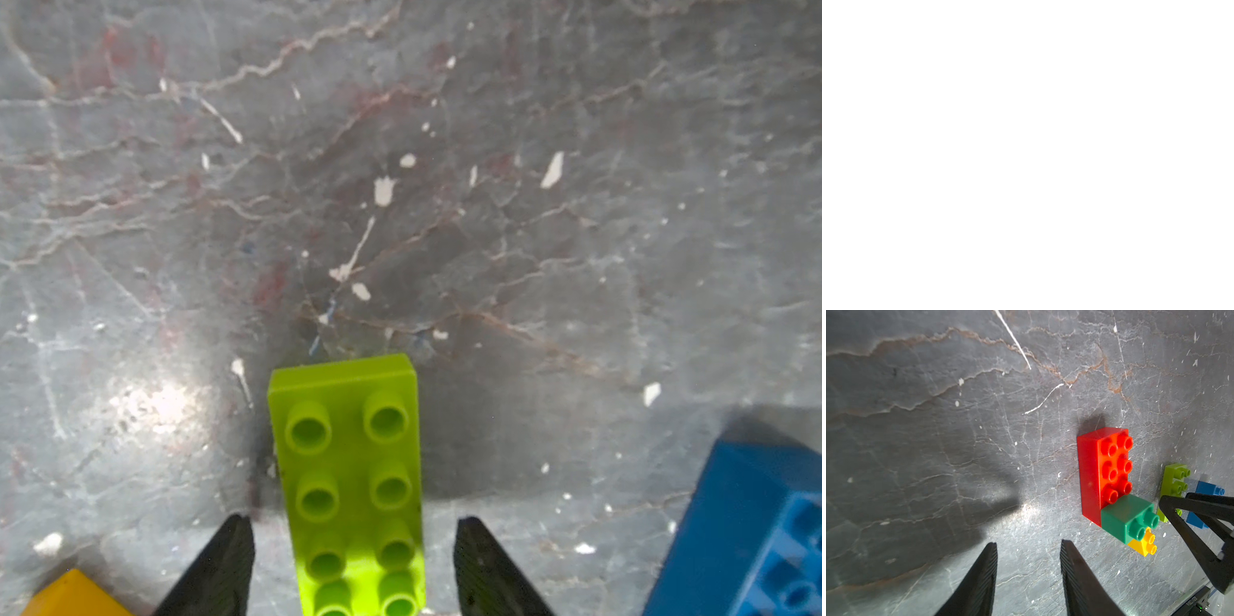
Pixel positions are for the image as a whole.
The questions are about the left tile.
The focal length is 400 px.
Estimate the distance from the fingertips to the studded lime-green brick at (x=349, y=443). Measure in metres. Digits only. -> 0.028
